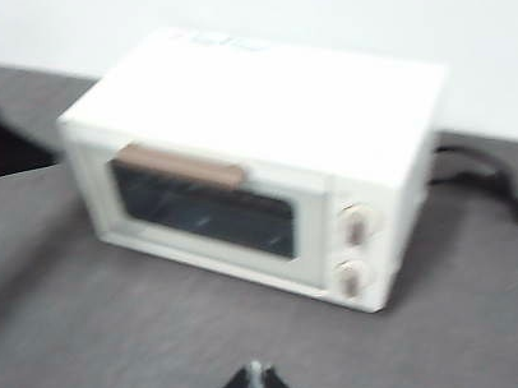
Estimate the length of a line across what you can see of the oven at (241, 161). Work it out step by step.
Physical size: about 27.8 cm
Edge pixels: (225, 273), (260, 41)
Apparent size = sqrt((260 - 225)^2 + (273 - 41)^2) = 235 px
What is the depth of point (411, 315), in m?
0.657
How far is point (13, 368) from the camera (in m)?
0.637
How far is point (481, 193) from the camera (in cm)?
79.0
